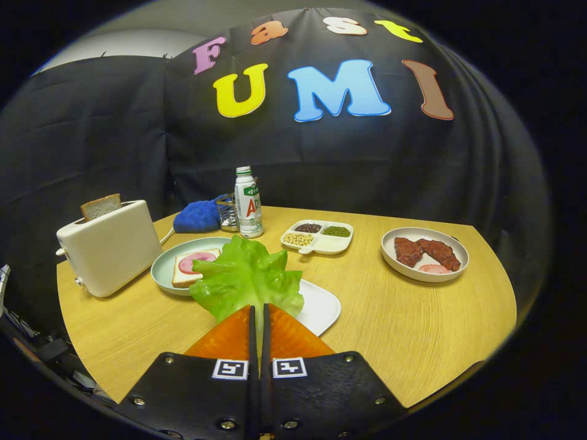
How far back from the lens is the toaster at column 112, row 247 (cm)? A rough figure will do. Answer in JSON. -> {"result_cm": 25}
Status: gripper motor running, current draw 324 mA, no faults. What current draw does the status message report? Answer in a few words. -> 324 mA
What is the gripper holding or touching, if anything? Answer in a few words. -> A green lettuce leaf
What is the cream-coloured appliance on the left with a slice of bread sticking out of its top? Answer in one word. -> Toaster
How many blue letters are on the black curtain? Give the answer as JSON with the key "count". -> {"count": 1}
